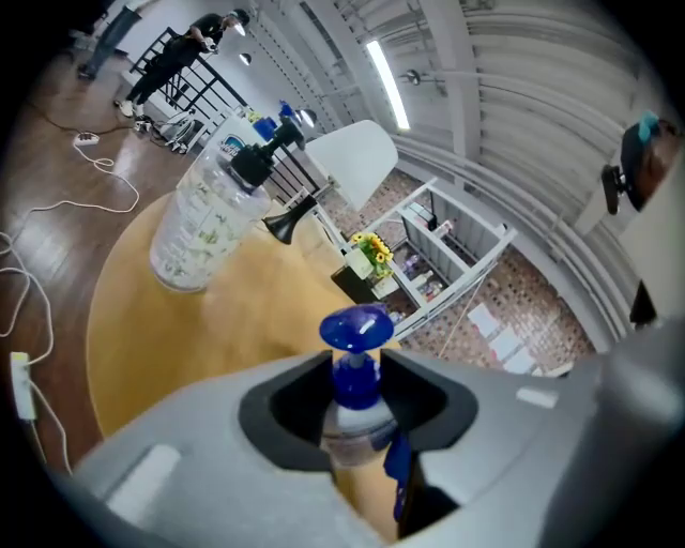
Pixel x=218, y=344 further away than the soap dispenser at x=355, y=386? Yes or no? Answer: Yes
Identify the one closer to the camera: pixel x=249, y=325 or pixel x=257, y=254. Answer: pixel x=249, y=325
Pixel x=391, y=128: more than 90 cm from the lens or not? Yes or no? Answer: Yes
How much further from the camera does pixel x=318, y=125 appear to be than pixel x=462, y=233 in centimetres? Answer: 210.2
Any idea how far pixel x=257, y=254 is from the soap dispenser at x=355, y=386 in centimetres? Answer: 26.8
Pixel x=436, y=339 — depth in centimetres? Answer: 142.0
